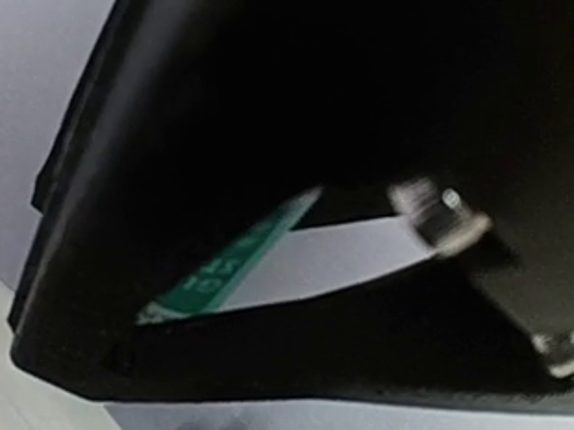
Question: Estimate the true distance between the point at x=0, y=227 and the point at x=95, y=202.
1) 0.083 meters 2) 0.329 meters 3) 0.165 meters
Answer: 1)

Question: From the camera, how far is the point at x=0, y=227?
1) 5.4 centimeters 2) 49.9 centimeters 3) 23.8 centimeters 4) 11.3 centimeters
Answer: 4)

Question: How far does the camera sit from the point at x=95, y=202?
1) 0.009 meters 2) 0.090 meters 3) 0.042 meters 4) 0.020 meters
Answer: 3)

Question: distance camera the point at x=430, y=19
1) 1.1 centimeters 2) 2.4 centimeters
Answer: 2)

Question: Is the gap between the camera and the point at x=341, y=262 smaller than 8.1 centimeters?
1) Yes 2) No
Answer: 2)

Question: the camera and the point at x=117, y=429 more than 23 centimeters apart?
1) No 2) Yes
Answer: 1)

